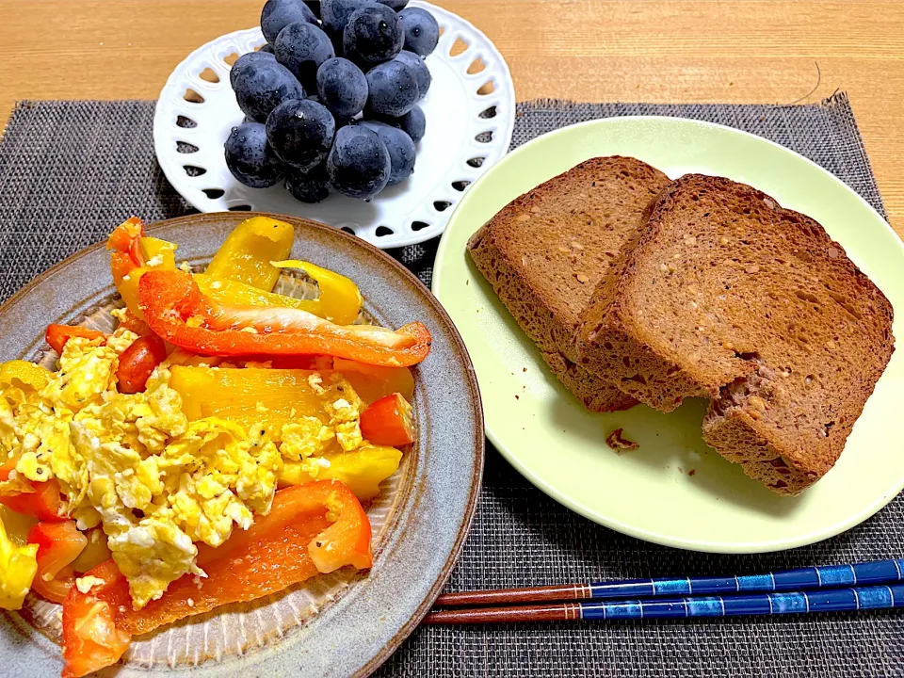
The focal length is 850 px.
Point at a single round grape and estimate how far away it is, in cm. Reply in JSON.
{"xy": [358, 163], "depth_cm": 32.8}
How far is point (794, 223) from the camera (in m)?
0.34
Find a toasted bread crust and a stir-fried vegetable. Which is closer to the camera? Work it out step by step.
Toasted bread crust: at (744, 328), depth ~ 32.3 cm
Stir-fried vegetable: at (267, 327), depth ~ 27.4 cm
Compare the depths: 27.4 < 32.3
Answer: stir-fried vegetable
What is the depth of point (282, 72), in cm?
33.1
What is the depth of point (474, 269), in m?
0.35
